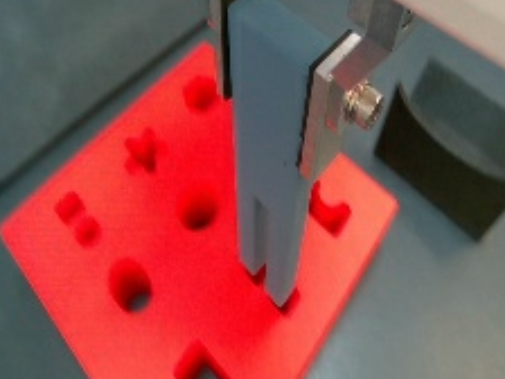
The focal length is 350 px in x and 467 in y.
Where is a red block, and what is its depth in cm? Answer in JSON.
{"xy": [129, 249], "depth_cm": 26.8}
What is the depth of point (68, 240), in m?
0.27
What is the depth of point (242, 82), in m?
0.14
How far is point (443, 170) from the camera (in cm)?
31.9
